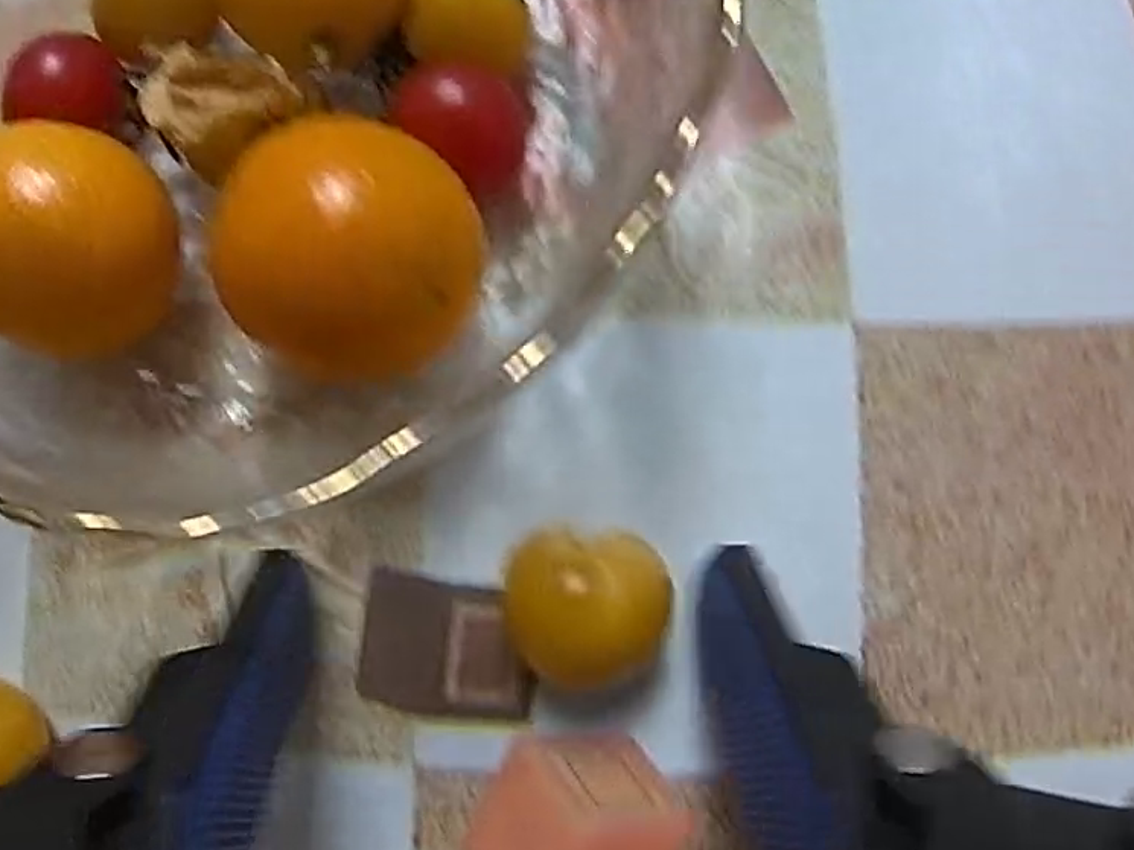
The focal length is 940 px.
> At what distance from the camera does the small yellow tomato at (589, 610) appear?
109 millimeters
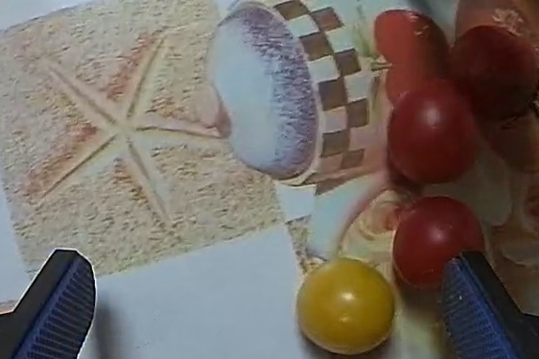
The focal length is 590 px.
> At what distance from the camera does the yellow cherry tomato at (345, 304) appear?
118 millimeters
